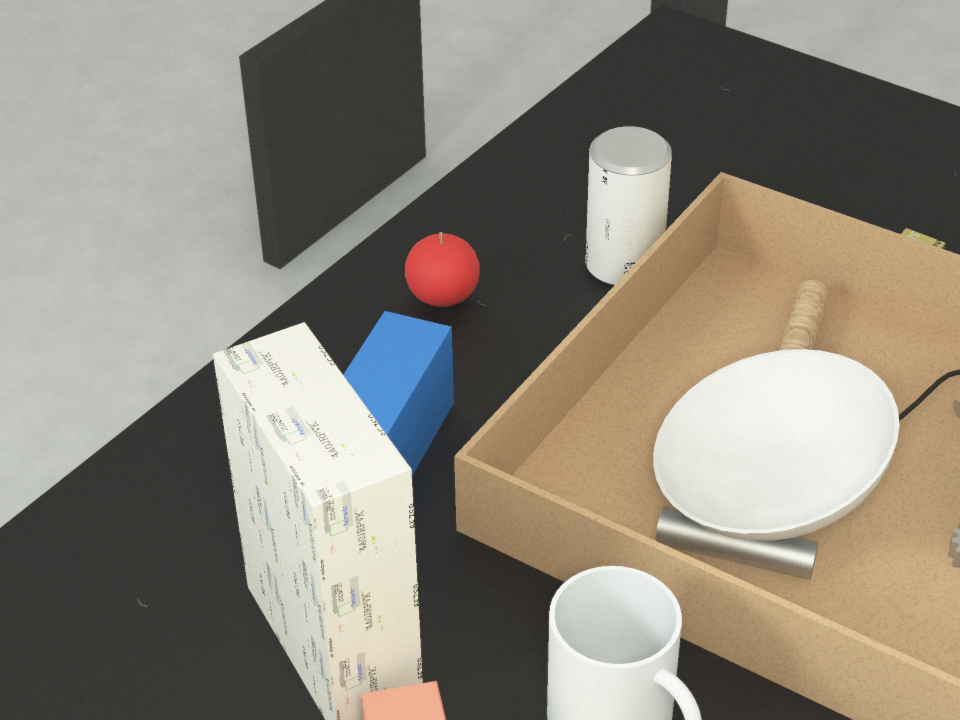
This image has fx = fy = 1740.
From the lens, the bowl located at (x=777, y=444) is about 1.25 m away.
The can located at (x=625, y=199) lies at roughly 1.39 m from the camera.
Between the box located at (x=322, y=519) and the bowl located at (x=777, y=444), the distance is 0.41 m.
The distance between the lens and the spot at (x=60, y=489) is 1.29 m.
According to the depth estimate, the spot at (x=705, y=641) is 1.16 m from the camera.
